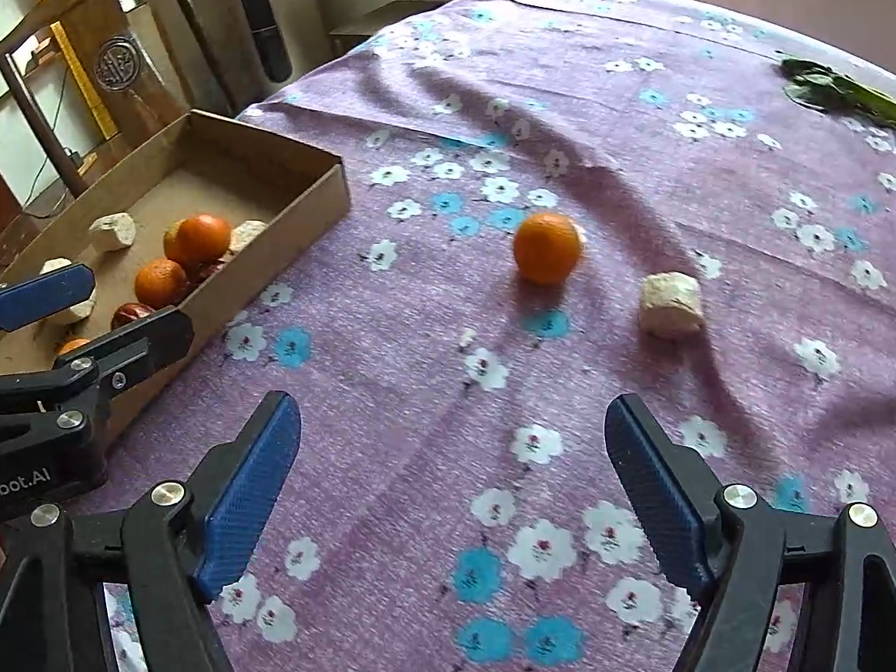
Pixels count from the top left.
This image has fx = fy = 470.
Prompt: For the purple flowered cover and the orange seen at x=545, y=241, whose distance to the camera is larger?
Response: orange

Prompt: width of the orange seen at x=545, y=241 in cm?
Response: 3.3

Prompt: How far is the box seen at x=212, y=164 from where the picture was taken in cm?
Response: 36.1

